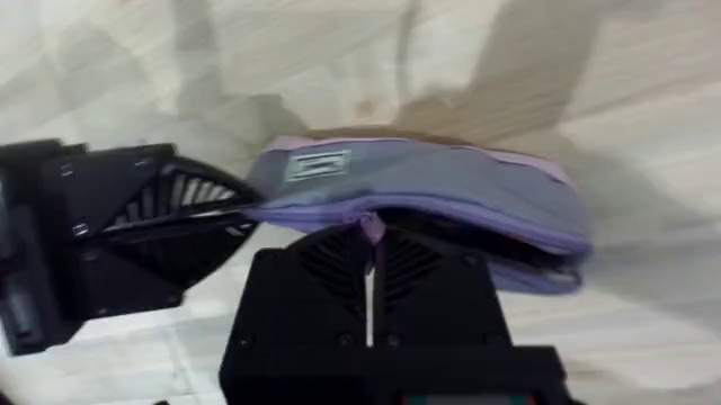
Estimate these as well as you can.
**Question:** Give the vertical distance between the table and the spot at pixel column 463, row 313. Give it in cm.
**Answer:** 20.6

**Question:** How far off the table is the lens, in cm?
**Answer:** 29.3

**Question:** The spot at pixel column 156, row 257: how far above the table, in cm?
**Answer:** 13.6

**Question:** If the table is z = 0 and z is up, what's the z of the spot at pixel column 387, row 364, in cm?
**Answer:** 22.9

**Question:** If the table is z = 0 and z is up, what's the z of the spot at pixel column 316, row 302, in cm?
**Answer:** 21.0

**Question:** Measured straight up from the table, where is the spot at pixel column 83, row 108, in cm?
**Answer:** 0.0

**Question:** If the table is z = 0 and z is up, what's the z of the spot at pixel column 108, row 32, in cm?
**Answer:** 0.0

